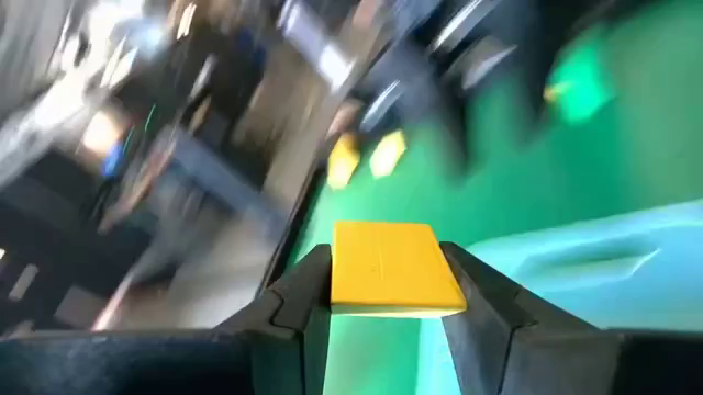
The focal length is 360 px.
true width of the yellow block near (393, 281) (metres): 0.030
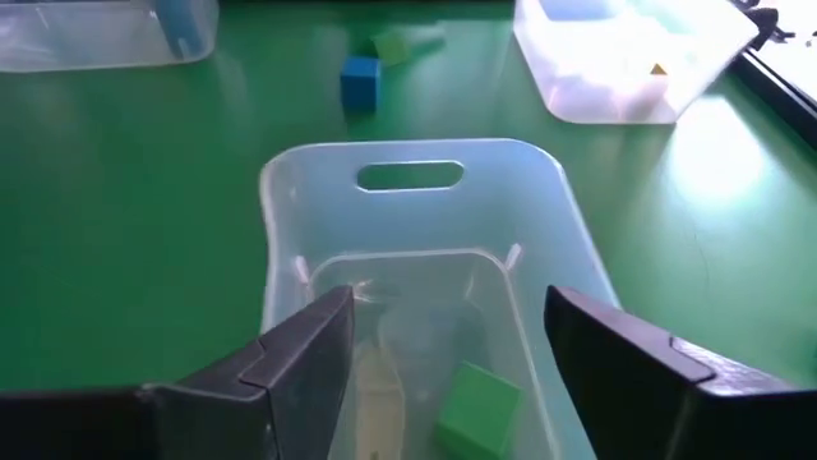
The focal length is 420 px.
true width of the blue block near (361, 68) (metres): 0.031
